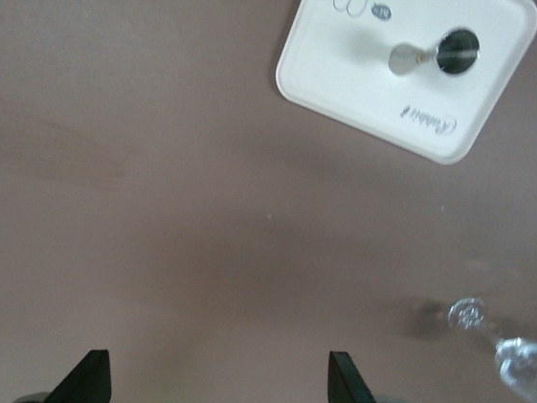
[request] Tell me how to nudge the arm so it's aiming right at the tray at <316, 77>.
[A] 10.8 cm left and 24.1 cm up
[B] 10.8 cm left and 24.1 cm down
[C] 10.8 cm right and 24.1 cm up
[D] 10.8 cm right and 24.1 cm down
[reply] C
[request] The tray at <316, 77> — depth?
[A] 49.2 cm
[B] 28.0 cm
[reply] A
